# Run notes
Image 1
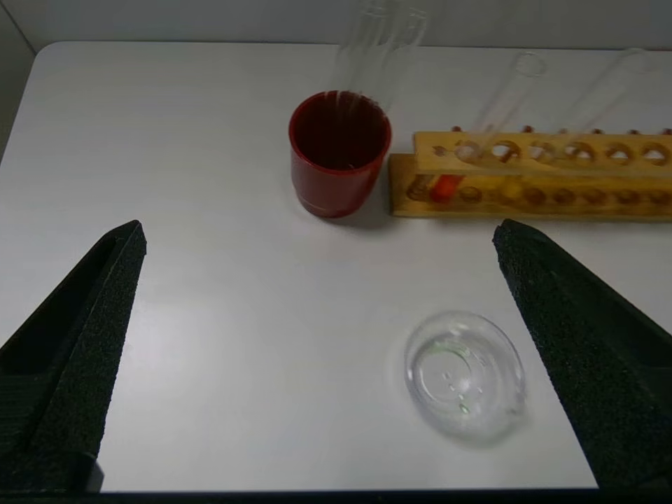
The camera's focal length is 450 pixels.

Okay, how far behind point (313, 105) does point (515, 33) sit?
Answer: 0.140 m
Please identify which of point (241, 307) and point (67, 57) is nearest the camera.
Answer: point (241, 307)
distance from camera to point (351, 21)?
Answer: 0.487 m
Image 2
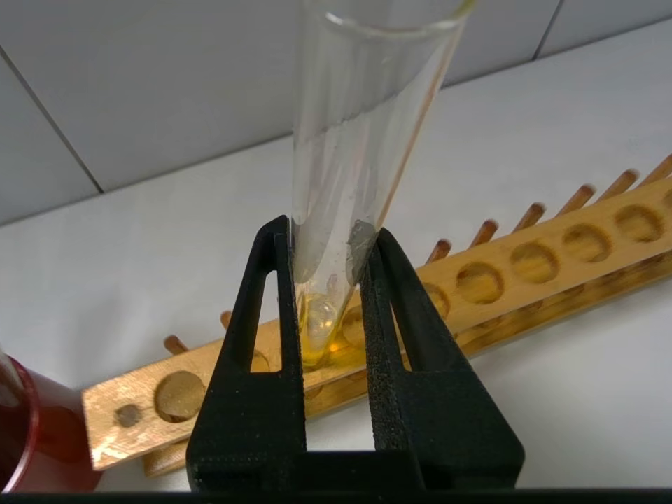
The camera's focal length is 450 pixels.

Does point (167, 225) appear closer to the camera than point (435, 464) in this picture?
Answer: no
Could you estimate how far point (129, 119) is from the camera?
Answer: 0.304 m
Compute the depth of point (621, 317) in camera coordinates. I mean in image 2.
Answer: 0.313 m
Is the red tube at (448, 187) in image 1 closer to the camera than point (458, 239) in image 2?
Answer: no
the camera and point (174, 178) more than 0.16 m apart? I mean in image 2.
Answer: yes
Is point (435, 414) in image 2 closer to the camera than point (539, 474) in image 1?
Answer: yes
